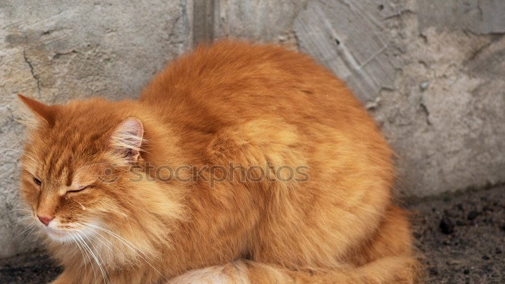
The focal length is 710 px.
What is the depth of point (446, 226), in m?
3.984
